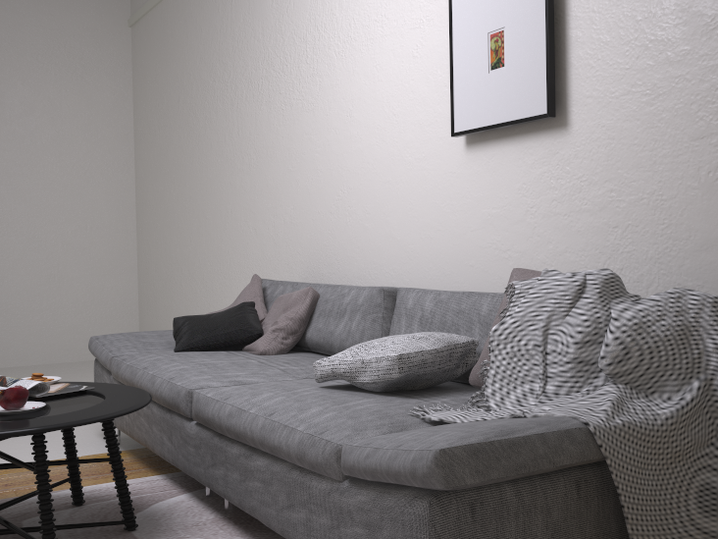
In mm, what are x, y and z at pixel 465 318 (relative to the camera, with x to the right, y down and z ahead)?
(368, 169, 3002)

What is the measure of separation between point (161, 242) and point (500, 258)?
4.33m

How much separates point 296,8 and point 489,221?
2.08 m

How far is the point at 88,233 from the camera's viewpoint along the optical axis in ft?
24.7

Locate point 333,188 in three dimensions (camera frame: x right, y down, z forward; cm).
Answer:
(-14, -42, 452)

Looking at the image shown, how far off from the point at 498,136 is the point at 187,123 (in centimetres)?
365

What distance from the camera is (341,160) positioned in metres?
4.43

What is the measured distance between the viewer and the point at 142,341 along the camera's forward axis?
425cm

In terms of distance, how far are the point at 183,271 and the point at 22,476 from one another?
3178 millimetres

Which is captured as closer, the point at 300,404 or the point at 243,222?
the point at 300,404

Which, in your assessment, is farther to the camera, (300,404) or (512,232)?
(512,232)

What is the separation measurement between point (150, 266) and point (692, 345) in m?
5.82

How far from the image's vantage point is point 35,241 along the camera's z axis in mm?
7305

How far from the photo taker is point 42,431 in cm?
234

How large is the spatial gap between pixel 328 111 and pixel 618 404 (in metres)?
2.85

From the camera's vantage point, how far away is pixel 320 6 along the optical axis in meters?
4.58

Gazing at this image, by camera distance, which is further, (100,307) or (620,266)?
(100,307)

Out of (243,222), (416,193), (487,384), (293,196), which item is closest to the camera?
(487,384)

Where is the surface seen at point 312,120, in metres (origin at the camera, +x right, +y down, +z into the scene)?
(-0.25, -0.81, 4.70)

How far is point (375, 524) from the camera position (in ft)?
6.44

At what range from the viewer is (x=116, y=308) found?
764 centimetres

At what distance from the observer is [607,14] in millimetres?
2844

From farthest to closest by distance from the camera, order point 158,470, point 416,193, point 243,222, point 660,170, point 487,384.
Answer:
1. point 243,222
2. point 416,193
3. point 158,470
4. point 660,170
5. point 487,384
